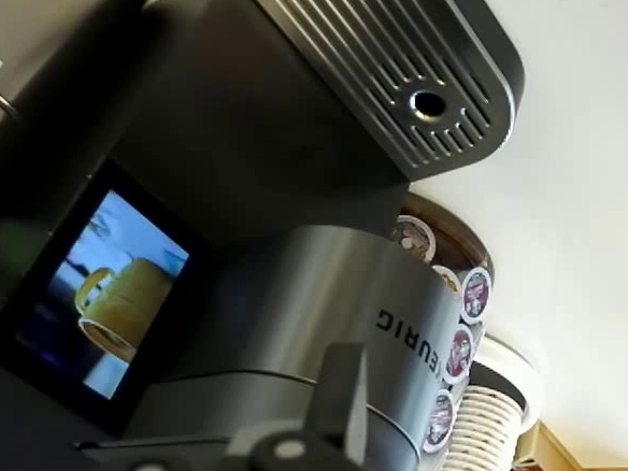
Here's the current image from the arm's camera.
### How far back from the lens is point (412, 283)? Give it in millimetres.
403

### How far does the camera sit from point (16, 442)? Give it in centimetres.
46.1

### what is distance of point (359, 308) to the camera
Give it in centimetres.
38.6

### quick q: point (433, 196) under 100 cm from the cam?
yes

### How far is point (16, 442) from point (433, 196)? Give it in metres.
0.380

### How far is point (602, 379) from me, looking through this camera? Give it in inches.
31.9

